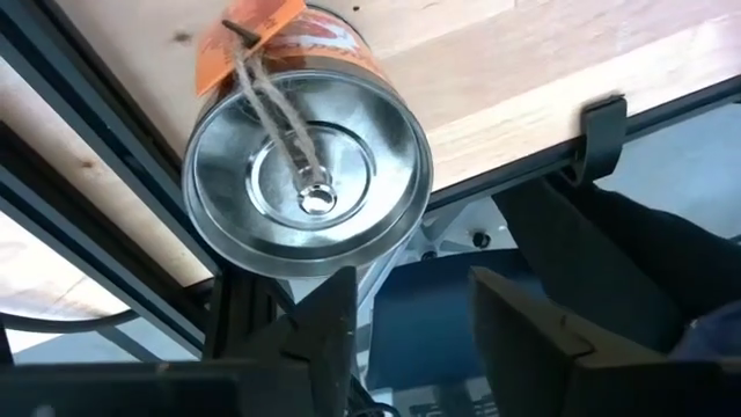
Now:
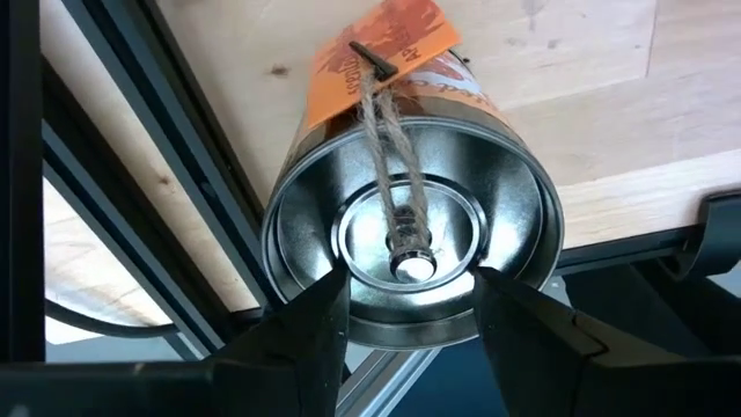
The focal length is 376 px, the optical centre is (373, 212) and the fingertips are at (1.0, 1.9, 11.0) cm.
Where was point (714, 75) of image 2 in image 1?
[569, 1]
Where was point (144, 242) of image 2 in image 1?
[83, 231]
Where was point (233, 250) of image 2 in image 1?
[174, 223]
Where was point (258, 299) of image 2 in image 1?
[209, 267]
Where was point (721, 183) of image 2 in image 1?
[593, 95]
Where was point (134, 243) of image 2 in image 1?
[73, 234]
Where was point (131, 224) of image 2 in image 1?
[64, 214]
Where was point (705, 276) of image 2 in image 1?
[593, 180]
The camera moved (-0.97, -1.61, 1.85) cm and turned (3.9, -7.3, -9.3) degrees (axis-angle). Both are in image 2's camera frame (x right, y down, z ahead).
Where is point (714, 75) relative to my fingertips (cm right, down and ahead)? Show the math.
Same point in image 1: (569, 1)
Lens distortion: small
With the camera's turn undone = (569, 1) rotated by (-3.9, 7.3, 9.3) degrees = (659, 57)
Parallax in x = 659 - 714 = -55 px
Pixels from centre = 659 - 373 = 286 px
Depth = (focal length * move right - pixels from centre * move ahead) / parallax = (376 * (-0.97) - 286 * 1.85) / (-55) = (-364.72 - 529.1) / (-55) = -893.82 / (-55) = 16.3 cm
Right of the camera: about 15.0 cm
Down from the camera: about -6.0 cm
Offset = (right, down, depth) - fingertips = (15.0, -6.0, 16.3) - (1.0, 1.9, 11.0) = (14.0, -7.9, 5.3) cm
Would closing now pinch that exact spot? no
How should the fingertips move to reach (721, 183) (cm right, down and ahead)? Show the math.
Same point in image 1: (593, 95)
Lens distortion: small
With the camera's turn undone = (593, 95) rotated by (-3.9, 7.3, 9.3) degrees = (674, 157)
Parallax in x = 674 - 721 = -47 px
Pixels from centre = 674 - 373 = 301 px
Depth = (focal length * move right - pixels from centre * move ahead) / parallax = (376 * (-0.97) - 301 * 1.85) / (-47) = (-364.72 - 556.85) / (-47) = -921.57 / (-47) = 19.6 cm
Right of the camera: about 18.4 cm
Down from the camera: about -1.5 cm
Offset = (right, down, depth) - fingertips = (18.4, -1.5, 19.6) - (1.0, 1.9, 11.0) = (17.4, -3.4, 8.6) cm
Would closing now pinch that exact spot? no
